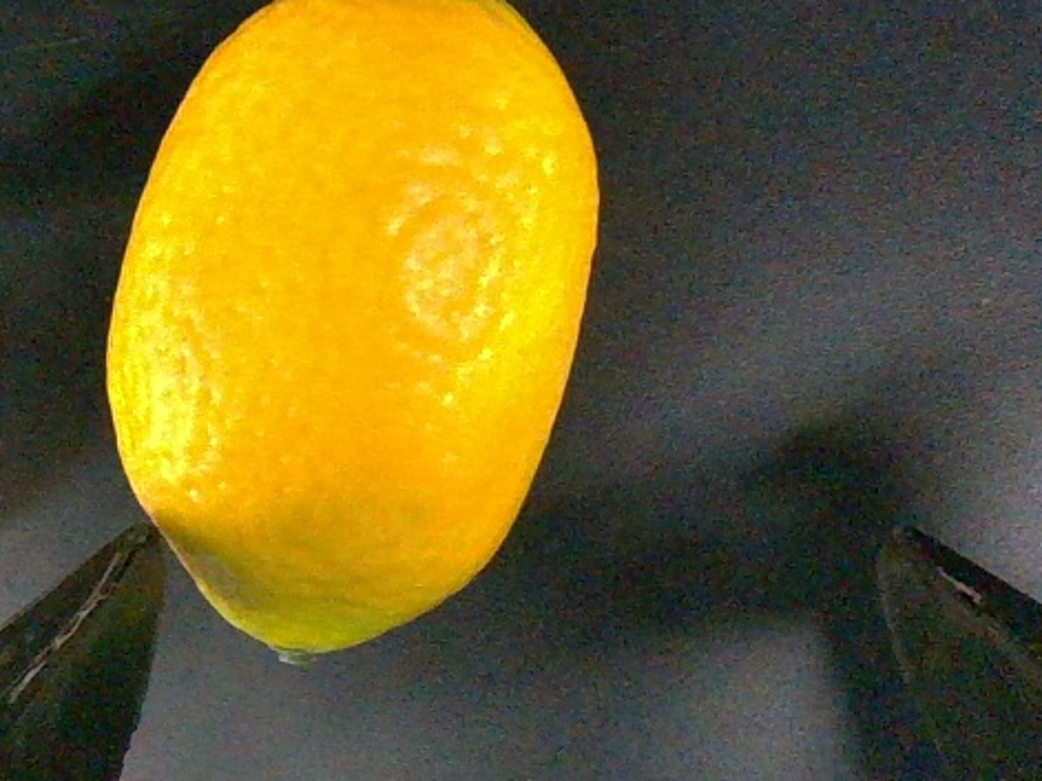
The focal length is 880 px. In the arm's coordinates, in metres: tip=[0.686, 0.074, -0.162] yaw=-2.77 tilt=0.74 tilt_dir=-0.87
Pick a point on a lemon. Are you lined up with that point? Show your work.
Lemon: pixel (355, 297)
Going straight down, the gripper lands at: (512, 559)
Offset right in the picture ~ -0.010 m
Offset up in the picture ~ 0.026 m
Picture right, in the arm's axes = (cos(yaw), sin(yaw)) = (cos(-2.77), sin(-2.77)) = (-0.932, -0.363)
Picture up, in the arm's axes = (-sin(yaw), cos(yaw)) = (0.363, -0.932)
Move = offset right * picture right + offset up * picture up = -0.010 * (-0.932, -0.363) + 0.026 * (0.363, -0.932) = (0.019, -0.021) m
Goal = tip + move = (0.686, 0.074) + (0.019, -0.021) = (0.705, 0.053) m
Length of the move = sqrt(0.019**2 + (-0.021)**2) = 0.028 m
Lined up (within 0.02 m)? 0.028 >= 0.02, so no
